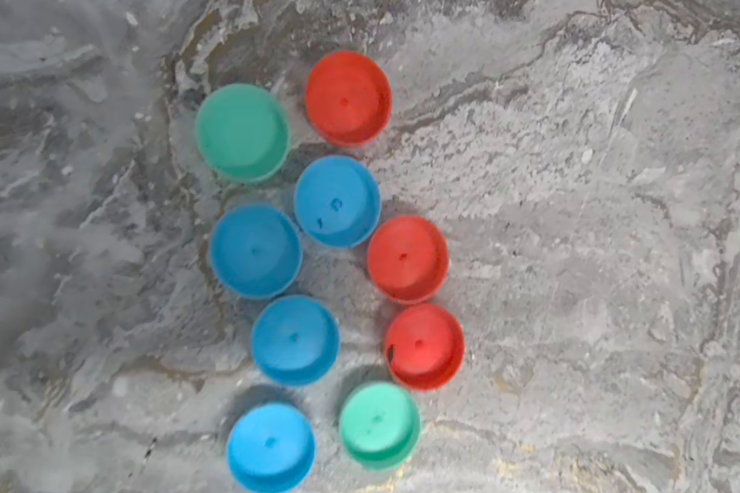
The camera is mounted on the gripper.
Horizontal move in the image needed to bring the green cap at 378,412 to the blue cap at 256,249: left.
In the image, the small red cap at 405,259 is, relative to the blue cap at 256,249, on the right.
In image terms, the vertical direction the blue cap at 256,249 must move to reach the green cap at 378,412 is down.
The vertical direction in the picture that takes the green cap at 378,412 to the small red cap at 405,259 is up.
